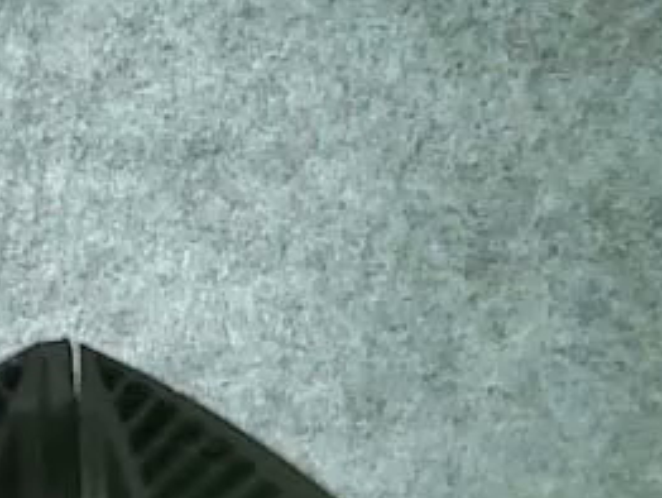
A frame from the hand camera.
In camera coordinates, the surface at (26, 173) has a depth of 21 centimetres.
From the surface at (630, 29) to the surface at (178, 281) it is 10 centimetres.
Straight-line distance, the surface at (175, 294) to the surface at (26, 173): 4 centimetres.
